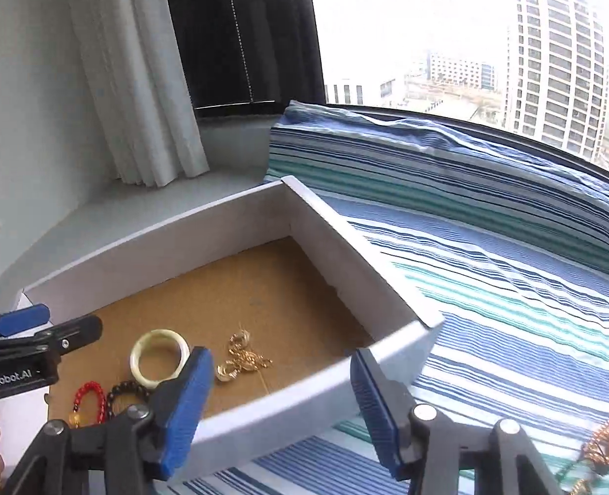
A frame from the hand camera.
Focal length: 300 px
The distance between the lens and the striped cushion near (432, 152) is 18.8 in.
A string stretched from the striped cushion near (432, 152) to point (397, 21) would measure 12.7 in.
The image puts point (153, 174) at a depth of 28.2 in.
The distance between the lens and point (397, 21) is 19.5 in.
